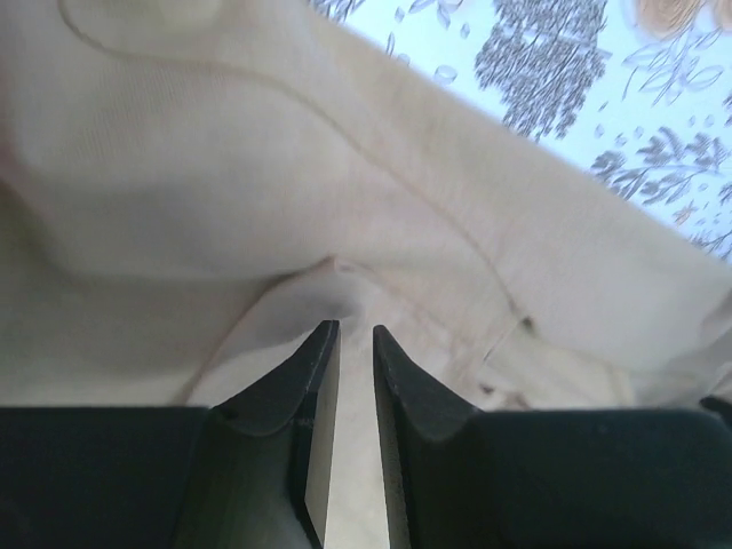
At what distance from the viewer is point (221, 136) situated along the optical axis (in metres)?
0.12

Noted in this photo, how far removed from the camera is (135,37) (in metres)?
0.10

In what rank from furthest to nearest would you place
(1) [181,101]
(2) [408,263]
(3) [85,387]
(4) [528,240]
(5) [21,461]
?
1. (4) [528,240]
2. (2) [408,263]
3. (3) [85,387]
4. (1) [181,101]
5. (5) [21,461]

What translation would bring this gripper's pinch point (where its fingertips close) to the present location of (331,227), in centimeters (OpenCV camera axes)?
(-0.7, -3.4, -0.6)

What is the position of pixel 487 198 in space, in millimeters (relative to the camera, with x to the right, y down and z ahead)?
(49, -30, 169)

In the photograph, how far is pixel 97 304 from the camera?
126mm

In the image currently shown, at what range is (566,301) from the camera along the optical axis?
0.21 meters

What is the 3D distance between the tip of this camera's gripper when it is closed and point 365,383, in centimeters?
3.7

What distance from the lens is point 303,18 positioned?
0.12 m

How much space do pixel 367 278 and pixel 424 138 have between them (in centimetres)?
5.1

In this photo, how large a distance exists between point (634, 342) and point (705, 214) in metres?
0.08

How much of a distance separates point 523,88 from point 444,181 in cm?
4.3

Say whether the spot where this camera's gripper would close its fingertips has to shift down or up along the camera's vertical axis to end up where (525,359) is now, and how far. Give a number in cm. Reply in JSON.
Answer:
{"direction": "down", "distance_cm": 2.1}

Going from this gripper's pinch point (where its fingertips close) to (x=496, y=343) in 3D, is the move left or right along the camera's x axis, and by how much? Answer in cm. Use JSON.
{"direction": "right", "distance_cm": 6.4}

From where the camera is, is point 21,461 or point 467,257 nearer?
point 21,461

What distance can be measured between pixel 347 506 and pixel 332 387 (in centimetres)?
10.4

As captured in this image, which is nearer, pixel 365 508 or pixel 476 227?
pixel 476 227

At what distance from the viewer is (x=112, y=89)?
10.6 centimetres

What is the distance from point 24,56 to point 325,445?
10.8 cm

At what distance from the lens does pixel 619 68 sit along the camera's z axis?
0.559ft

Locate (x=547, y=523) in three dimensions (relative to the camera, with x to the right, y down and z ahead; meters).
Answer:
(0.012, 0.016, 0.029)

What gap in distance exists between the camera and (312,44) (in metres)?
0.12

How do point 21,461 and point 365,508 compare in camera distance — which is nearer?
point 21,461

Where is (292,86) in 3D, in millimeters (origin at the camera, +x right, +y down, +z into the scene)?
(-18, -53, 122)

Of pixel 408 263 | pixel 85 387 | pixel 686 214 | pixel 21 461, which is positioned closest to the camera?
pixel 21 461

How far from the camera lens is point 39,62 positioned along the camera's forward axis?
0.10 metres

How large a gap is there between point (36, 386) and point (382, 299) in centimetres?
11.1
